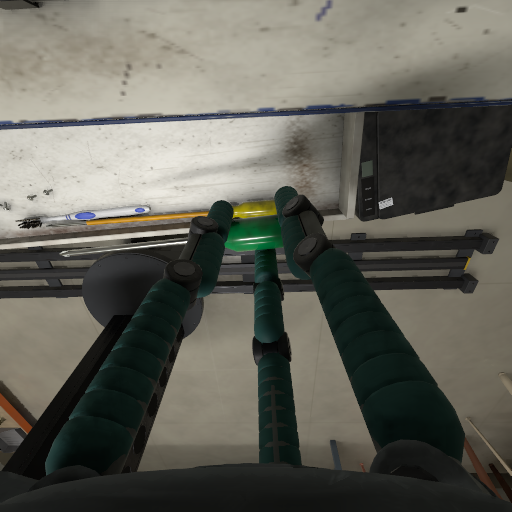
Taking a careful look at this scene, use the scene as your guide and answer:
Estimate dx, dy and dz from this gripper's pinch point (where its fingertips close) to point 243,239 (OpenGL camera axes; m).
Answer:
(-0.009, -0.007, 0.002)

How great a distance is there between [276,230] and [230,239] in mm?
31

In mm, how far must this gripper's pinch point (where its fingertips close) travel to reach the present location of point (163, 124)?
205

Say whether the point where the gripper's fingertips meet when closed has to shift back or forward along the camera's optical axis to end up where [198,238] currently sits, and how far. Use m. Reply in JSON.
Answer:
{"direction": "back", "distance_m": 0.041}

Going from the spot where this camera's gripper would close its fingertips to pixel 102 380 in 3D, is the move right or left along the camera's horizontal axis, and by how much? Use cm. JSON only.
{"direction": "left", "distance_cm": 3.9}

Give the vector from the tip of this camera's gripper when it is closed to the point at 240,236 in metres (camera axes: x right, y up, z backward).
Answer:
(-0.011, -0.005, 0.002)

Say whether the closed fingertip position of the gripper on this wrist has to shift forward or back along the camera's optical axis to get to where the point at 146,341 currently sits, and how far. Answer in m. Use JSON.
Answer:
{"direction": "back", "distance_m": 0.094}

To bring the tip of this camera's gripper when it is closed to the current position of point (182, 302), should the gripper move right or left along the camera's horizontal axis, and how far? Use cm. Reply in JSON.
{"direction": "left", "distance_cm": 2.8}

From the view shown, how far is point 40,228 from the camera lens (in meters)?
0.35

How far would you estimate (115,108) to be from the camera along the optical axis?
0.16 meters

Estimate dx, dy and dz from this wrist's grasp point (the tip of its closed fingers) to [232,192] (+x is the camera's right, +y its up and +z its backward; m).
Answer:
(-0.031, 0.063, -0.154)

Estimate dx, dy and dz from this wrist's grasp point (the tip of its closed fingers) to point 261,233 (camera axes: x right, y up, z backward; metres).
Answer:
(0.002, -0.003, 0.005)

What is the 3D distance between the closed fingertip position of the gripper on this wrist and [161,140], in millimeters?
204

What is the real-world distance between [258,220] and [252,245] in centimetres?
1.7

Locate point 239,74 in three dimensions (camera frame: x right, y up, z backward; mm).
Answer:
(-10, 112, -154)

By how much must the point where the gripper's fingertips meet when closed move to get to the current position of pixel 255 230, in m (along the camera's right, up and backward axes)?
(-0.002, -0.001, 0.004)

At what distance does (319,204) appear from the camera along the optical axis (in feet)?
1.07

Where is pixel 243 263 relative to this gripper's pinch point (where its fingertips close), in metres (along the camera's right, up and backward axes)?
(-0.056, -0.051, -0.927)

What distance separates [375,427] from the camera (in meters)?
0.04

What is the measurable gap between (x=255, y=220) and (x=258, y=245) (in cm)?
1.7
